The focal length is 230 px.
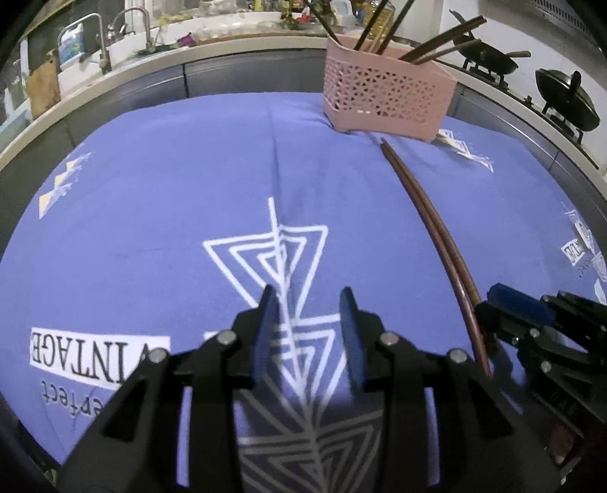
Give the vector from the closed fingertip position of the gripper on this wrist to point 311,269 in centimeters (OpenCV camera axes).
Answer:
(0.3, -1.7, 1.1)

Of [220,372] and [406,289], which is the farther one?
[406,289]

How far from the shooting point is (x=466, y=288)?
0.437ft

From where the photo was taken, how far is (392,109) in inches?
9.34

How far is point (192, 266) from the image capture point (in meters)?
0.135

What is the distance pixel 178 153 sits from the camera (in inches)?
8.32

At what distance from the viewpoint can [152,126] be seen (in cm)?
26.6

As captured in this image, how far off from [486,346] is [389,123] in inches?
10.23

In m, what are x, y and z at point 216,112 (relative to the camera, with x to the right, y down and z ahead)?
(-0.132, -0.185, 0.285)

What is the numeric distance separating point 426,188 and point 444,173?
53 millimetres

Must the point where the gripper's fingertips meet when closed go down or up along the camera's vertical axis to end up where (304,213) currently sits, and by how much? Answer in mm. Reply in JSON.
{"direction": "up", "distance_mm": 54}

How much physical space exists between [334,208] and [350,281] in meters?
0.060

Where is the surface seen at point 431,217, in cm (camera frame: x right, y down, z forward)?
(10.2, -1.9, 17.3)

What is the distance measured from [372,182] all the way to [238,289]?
0.145m

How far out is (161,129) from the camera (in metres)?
0.254

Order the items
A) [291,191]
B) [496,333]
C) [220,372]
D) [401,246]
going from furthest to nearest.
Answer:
[291,191]
[401,246]
[496,333]
[220,372]

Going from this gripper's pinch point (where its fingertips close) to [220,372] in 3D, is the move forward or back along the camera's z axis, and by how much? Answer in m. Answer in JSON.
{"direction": "back", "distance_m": 0.068}

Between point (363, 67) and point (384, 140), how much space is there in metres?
0.089

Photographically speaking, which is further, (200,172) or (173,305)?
(200,172)

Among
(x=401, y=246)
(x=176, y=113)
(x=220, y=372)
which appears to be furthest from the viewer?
(x=176, y=113)

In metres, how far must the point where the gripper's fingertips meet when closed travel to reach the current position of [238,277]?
0.043

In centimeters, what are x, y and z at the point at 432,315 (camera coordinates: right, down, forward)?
(7.9, 4.8, 12.7)

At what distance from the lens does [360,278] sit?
0.141 metres

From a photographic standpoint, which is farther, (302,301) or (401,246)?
(401,246)

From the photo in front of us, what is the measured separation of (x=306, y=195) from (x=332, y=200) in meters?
0.021

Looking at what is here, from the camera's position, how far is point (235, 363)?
0.230 ft

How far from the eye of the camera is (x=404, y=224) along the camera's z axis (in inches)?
6.75
